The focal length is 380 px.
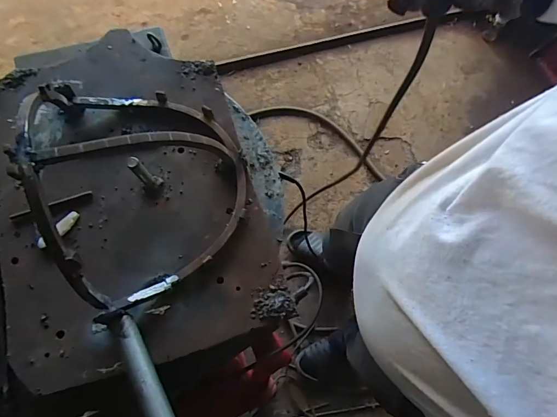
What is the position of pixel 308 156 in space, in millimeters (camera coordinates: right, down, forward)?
(113, -192, 1409)

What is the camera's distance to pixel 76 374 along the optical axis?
1.236ft

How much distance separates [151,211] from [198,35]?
1.371 metres

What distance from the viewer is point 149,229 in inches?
16.89

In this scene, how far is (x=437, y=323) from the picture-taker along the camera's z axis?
238 mm

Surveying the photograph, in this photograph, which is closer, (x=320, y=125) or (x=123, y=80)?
(x=123, y=80)

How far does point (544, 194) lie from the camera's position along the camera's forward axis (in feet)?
0.647

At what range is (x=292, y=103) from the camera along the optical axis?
4.900 ft

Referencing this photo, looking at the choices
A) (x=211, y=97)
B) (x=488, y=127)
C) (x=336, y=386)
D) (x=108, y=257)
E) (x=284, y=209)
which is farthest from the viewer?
(x=284, y=209)

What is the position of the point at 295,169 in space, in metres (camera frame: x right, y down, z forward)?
(0.063, -0.145, 1.398)

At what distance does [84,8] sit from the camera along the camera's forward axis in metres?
1.752

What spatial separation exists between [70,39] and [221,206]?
157.1cm

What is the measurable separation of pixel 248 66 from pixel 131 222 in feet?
4.050

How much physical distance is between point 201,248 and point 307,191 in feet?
3.184

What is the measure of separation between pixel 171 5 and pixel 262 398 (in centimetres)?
160.1

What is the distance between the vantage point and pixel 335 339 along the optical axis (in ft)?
3.777

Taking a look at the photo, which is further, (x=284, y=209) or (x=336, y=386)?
(x=284, y=209)

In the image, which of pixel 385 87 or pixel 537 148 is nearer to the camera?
pixel 537 148

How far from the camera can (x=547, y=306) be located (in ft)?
0.649

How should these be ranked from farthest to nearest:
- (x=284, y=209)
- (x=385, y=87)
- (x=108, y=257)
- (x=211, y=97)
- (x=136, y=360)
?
(x=385, y=87) > (x=284, y=209) > (x=211, y=97) > (x=108, y=257) > (x=136, y=360)

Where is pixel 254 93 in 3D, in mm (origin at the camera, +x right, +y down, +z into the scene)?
(-90, -446, 1476)

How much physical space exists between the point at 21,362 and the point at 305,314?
35.20 inches

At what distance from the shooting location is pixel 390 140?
1444mm
